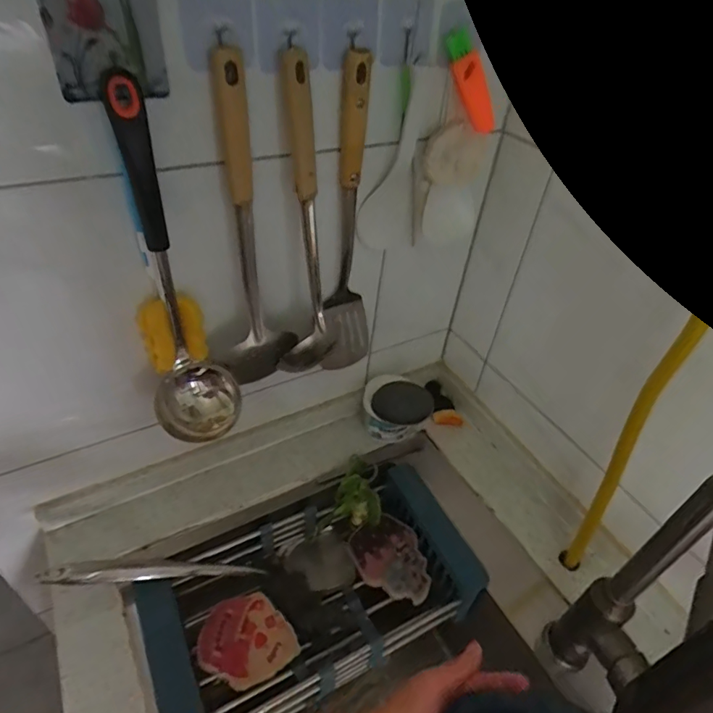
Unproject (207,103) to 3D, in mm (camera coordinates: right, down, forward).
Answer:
(-122, -208, 404)

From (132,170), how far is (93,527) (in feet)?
1.441

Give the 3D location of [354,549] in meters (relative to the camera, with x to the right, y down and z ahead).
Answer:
(-0.003, 0.267, 0.679)

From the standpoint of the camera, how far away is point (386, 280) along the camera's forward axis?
2.097 feet

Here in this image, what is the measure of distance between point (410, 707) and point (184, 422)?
31.9 centimetres

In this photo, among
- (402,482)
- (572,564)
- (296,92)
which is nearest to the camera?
(296,92)

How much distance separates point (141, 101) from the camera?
14.25 inches

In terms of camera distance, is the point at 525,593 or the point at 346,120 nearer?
the point at 346,120

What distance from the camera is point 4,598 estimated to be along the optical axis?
137.4cm

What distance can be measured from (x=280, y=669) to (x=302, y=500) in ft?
0.630

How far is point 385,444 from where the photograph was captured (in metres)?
0.732

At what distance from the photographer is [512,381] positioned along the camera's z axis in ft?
2.322

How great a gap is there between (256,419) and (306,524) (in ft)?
0.525

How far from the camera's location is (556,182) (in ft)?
1.808

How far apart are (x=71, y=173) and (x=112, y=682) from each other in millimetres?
481

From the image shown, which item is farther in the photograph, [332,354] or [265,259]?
[332,354]

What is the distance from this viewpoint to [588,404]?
2.068 ft

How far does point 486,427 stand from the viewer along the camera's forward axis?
2.511ft

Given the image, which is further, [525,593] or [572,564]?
[525,593]

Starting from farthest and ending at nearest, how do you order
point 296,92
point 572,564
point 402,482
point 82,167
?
point 402,482 > point 572,564 > point 296,92 > point 82,167

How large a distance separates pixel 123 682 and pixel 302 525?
257 millimetres

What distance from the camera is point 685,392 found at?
506 mm

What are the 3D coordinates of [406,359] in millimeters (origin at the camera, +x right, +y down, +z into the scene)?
(80, 5, 787)
